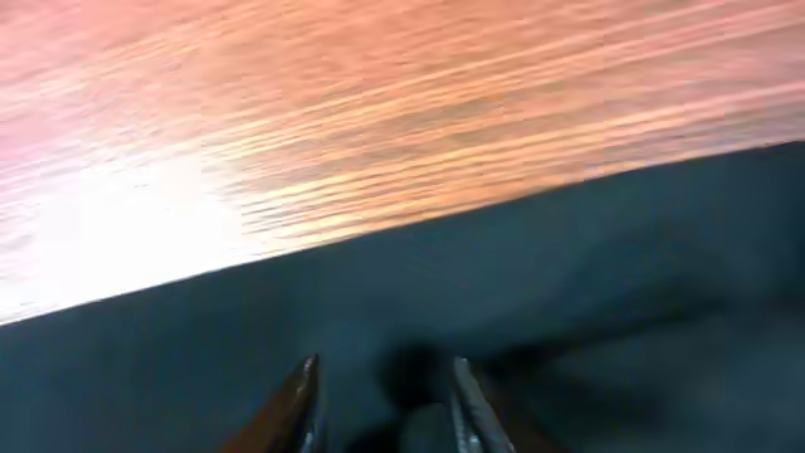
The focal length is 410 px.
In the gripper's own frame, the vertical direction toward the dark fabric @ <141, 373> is down.
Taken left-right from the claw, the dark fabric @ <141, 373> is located 84mm to the left.
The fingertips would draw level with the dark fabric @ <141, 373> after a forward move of 28mm.
